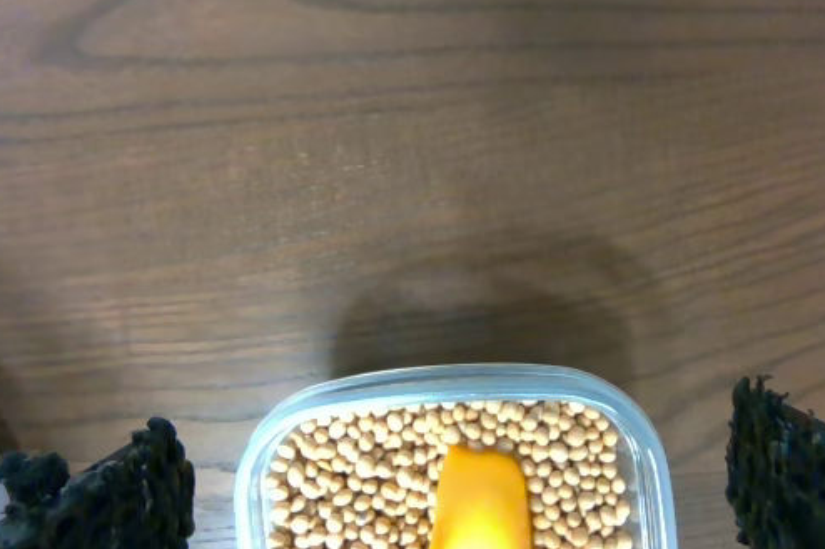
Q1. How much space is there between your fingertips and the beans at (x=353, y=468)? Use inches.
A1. 5.2

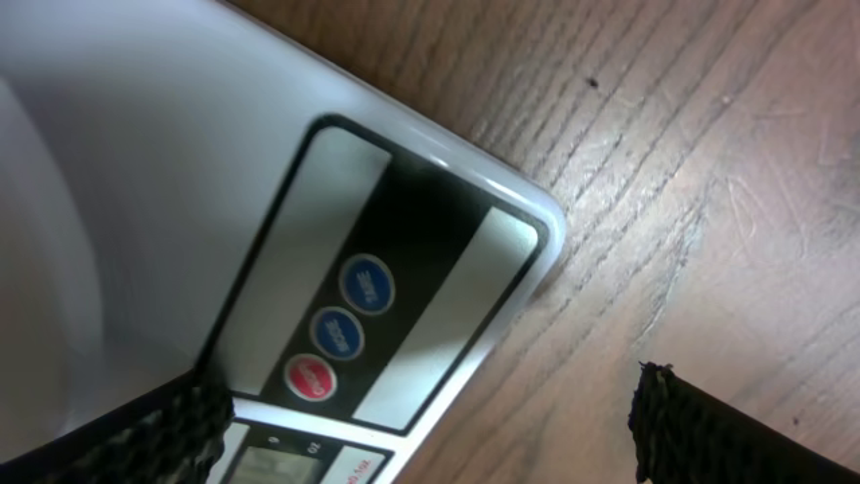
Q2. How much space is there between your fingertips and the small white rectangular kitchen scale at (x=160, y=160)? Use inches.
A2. 2.7

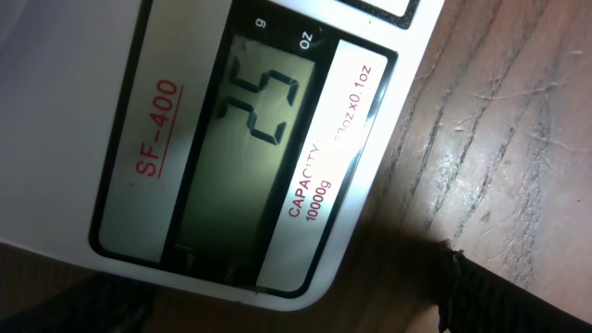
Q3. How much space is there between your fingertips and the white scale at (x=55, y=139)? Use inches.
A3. 2.9

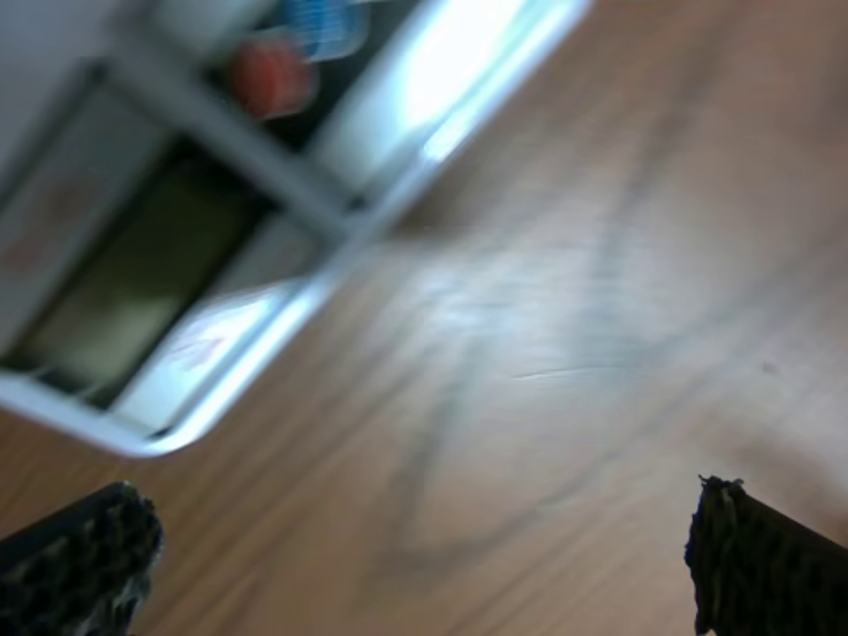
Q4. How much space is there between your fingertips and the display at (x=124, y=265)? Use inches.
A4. 3.1

